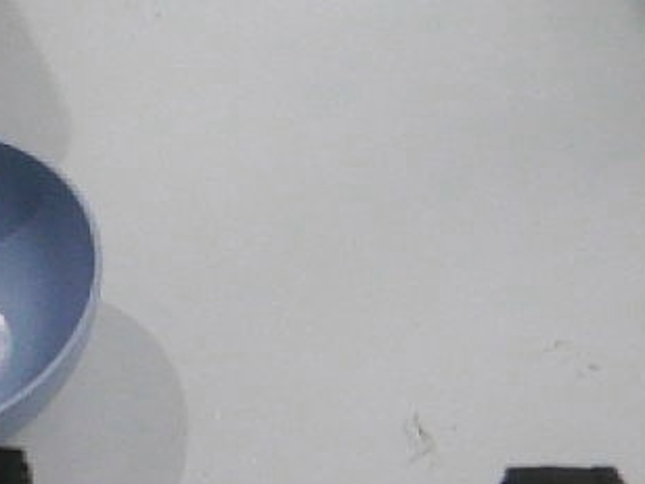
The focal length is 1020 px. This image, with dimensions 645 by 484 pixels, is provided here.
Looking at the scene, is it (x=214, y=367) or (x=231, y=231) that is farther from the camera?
(x=231, y=231)

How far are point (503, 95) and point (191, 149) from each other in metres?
0.151

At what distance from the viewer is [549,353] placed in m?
0.409

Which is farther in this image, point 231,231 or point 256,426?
point 231,231

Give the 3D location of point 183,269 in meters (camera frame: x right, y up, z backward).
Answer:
(-0.058, -0.011, -0.427)

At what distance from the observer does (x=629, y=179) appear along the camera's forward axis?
0.470 metres

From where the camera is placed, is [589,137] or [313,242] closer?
[313,242]

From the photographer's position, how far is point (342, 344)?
0.408 m

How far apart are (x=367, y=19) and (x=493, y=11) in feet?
0.213

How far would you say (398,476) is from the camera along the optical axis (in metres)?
0.376

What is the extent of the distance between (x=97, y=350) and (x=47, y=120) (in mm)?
129

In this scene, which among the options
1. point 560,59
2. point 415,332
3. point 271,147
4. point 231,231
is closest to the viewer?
point 415,332

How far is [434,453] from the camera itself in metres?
0.382

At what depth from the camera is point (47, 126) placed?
1.552 feet

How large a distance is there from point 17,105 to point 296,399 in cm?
20.1

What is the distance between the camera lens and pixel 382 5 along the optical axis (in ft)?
1.753

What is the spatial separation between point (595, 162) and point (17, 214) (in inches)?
10.06

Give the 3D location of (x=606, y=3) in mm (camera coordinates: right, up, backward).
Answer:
(145, 122, -543)

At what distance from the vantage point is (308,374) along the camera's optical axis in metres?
0.399

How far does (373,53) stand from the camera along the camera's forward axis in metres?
0.512

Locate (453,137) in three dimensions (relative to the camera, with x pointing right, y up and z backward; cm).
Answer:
(6.0, 4.8, -48.0)

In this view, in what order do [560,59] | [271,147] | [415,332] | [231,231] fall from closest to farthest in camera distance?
[415,332] < [231,231] < [271,147] < [560,59]

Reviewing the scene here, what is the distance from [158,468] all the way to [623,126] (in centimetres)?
26.9
